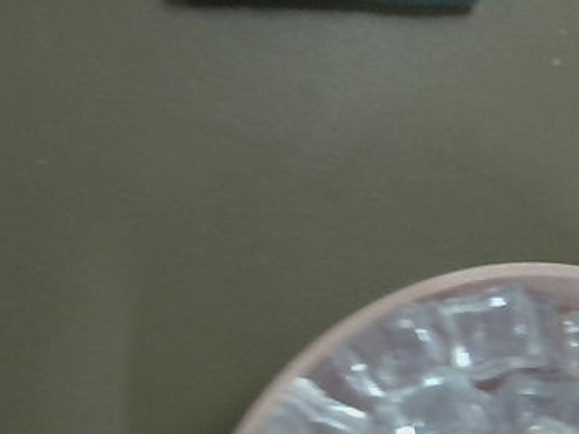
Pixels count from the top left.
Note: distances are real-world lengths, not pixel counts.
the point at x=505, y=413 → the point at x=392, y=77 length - 14 cm.
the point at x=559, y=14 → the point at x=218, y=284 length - 18 cm.
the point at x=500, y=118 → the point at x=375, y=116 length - 5 cm.
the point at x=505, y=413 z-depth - 25 cm.
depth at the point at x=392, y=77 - 31 cm.
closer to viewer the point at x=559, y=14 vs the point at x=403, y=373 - The point at x=403, y=373.
